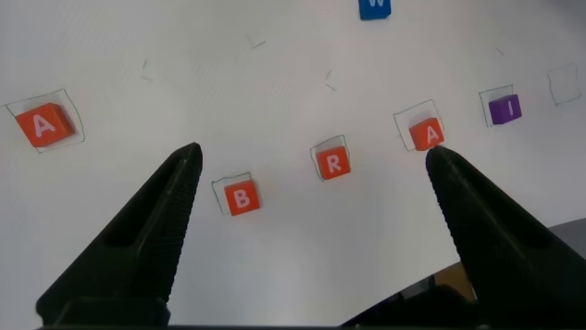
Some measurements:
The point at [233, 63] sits 30 cm from the camera.
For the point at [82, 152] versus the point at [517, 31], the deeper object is the point at [517, 31].
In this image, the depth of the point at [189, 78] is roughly 29 cm.
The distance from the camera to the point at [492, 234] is 9 cm.
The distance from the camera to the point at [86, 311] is 6 cm.
